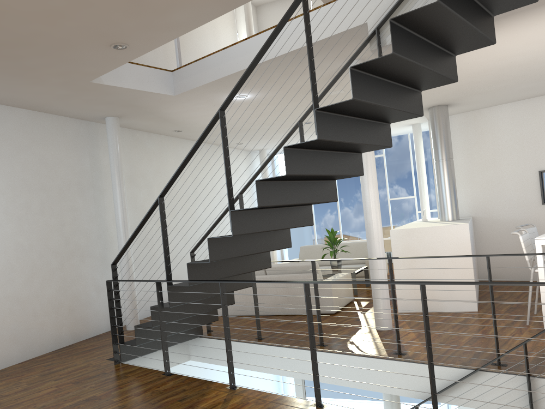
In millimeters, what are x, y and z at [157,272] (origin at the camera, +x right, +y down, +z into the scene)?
(-1521, 904, 6364)

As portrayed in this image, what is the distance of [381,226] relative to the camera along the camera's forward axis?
4.29 meters

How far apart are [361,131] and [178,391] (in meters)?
2.08

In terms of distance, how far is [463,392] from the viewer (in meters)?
3.14

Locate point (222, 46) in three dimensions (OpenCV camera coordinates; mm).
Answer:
(-467, -1467, 4518)

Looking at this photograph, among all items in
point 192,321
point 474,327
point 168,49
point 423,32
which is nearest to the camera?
point 423,32

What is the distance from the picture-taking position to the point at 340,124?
2.88 m

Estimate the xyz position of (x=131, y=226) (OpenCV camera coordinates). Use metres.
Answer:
(-1.75, 0.27, 6.01)

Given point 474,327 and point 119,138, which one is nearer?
point 474,327

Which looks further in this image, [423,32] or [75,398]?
[75,398]

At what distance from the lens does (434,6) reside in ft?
7.47

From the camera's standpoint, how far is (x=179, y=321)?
14.0ft

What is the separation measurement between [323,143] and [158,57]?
15.8ft

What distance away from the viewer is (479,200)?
6.24 meters

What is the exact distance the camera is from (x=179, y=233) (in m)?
6.92

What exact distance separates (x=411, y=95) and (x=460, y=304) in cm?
244

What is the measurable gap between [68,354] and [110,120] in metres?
2.54

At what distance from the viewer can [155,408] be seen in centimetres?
294

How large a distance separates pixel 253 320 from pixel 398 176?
5.09 metres

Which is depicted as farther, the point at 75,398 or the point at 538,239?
the point at 538,239

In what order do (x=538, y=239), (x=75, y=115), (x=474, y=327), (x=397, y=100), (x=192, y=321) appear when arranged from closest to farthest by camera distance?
(x=397, y=100) < (x=538, y=239) < (x=474, y=327) < (x=192, y=321) < (x=75, y=115)

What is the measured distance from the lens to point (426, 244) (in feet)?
15.6

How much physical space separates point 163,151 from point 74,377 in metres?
3.68
